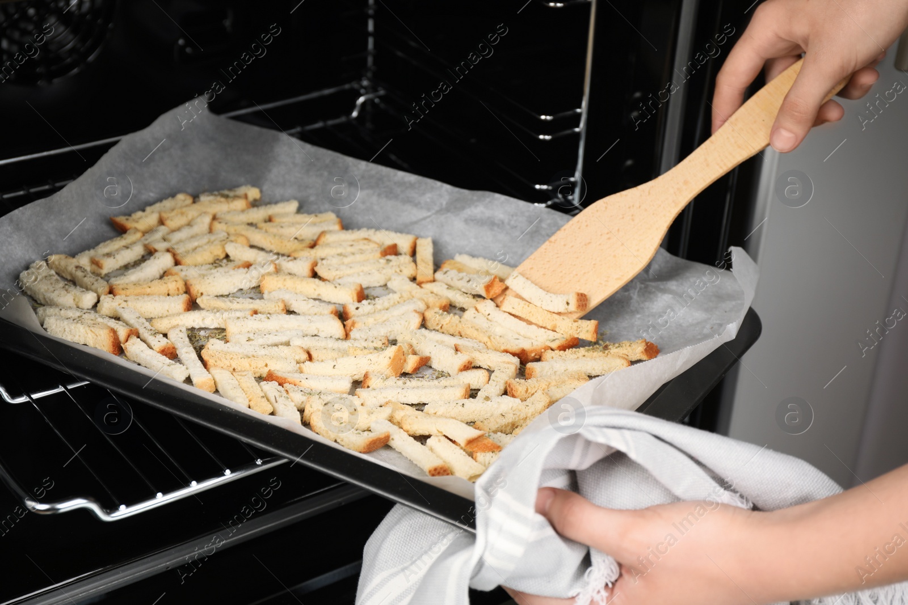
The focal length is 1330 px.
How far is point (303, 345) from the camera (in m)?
0.97
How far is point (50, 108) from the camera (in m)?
1.04
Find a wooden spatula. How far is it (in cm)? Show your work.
Pixel: (650, 206)
Opposite edges: (544, 287), (846, 78)
Apparent size = √((846 - 544)² + (287 - 78)²) = 367 px
Actual size ≈ 27.0 cm
Depth = focal length × actual size / apparent size = 1330 × 27.0 / 367 = 97.8 cm
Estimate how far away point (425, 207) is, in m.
1.13
